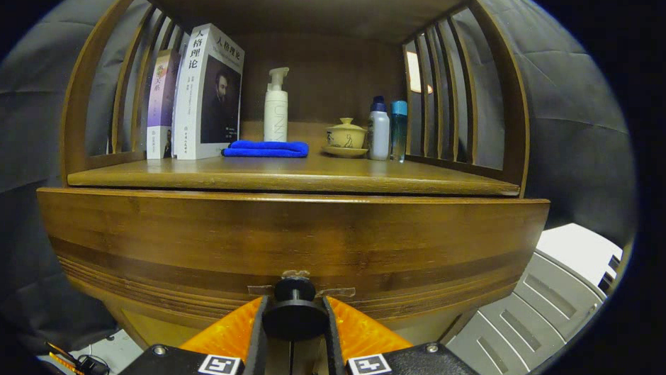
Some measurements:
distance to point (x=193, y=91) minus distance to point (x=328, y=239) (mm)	122
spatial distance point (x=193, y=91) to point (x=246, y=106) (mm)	231
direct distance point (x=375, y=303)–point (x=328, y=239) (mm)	79
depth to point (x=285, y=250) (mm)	139
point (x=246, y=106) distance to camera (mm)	488
